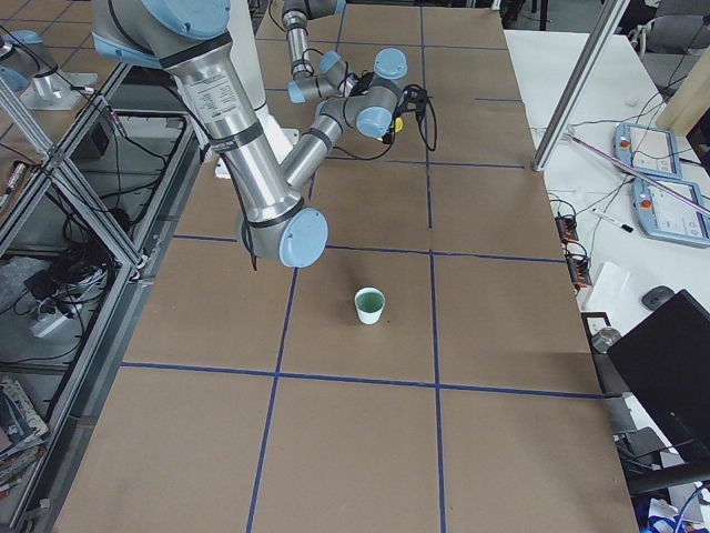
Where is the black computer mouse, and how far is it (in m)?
(657, 295), 1.224 m
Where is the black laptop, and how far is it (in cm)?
(665, 363), 83.0 cm
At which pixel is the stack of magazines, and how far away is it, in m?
(23, 432), 1.523 m
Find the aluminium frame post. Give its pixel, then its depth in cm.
(610, 19), 101.5 cm
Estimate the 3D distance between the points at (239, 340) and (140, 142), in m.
2.036
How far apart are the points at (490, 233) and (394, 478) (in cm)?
76.1
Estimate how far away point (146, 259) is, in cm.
221.2
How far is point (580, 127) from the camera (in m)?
1.748
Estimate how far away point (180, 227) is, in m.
1.290
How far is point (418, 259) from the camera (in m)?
1.229
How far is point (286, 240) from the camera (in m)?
0.748
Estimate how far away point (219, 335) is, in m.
1.083
